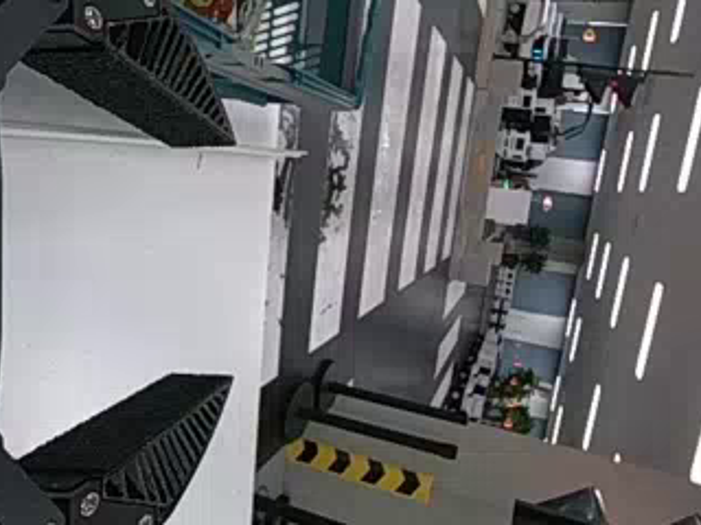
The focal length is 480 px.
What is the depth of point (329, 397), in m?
2.94
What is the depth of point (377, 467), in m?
2.45
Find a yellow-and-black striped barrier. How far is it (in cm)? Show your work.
Position in the image: (358, 469)
Endpoints: (287, 448), (430, 490)
Apparent size = √((430 − 287)² + (490 − 448)²) = 149 px
Real size ≈ 79.2 cm
Depth = focal length × real size / apparent size = 480 × 79.2 / 149 = 255.1 cm
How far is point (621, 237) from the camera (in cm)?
885.1
